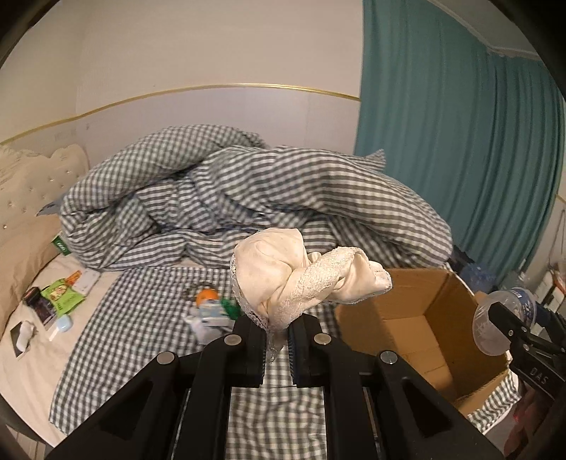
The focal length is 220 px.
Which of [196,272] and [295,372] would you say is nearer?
[295,372]

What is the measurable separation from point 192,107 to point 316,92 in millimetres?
762

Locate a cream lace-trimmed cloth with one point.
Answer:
[301,280]

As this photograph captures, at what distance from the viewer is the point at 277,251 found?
10.2cm

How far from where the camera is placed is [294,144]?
127.2cm

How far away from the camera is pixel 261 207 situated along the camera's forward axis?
53.6cm

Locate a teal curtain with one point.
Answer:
[460,159]

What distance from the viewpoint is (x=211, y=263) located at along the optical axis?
58.7 centimetres

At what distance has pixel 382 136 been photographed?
128.5cm

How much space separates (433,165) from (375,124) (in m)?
0.70

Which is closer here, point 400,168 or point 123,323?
point 123,323

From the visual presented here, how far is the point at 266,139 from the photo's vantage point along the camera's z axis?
4.091 feet

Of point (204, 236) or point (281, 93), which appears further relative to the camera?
point (281, 93)

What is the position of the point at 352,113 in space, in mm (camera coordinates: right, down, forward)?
(492, -825, 1153)

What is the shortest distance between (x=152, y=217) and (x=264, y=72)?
107.9cm

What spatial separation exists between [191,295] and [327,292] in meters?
0.49

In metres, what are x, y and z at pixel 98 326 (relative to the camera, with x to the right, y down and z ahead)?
(-0.421, 0.201, 0.365)

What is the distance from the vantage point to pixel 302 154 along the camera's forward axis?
1.515 feet

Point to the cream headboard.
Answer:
(21, 198)

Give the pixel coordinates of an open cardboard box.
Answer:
(407, 318)

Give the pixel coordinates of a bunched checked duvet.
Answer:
(248, 205)

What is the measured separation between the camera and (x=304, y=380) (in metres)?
0.06
